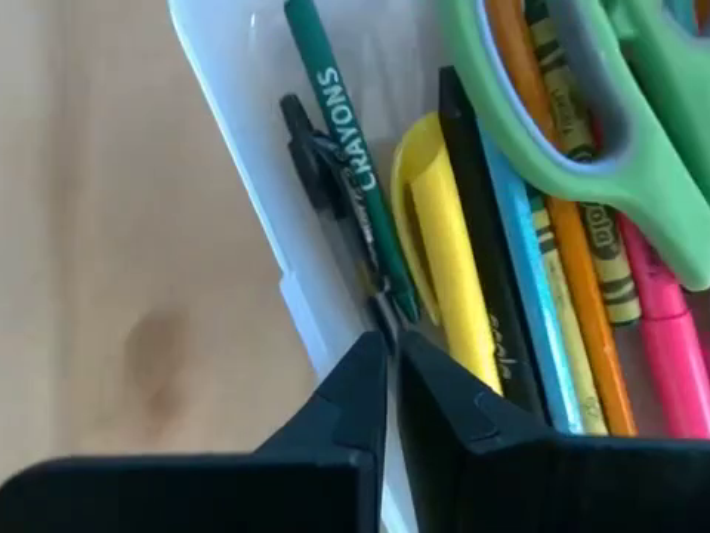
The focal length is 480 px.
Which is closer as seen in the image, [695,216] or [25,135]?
[695,216]

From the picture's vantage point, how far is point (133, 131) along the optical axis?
0.13 meters

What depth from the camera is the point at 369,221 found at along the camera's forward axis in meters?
0.12

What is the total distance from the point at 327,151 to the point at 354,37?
0.105 ft

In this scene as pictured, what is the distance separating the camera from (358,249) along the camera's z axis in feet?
0.42

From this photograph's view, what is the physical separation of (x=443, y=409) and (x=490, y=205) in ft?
0.19

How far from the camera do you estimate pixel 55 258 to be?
13.4 cm

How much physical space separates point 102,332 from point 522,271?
116 mm

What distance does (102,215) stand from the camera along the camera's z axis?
13.2cm

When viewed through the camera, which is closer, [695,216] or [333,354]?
[695,216]

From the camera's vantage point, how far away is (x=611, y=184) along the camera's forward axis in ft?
0.33

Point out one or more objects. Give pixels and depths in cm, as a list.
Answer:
- black pen (324, 187): 12.2 cm

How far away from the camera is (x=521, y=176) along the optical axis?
10.6 centimetres

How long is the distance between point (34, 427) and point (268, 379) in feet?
0.24

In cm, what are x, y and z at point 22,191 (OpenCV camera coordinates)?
(-9.4, -2.1, 13.2)

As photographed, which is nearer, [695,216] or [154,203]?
[695,216]

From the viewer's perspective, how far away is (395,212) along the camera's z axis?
119 millimetres

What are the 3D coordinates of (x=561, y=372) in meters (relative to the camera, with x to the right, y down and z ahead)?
(0.048, 0.025, 0.114)
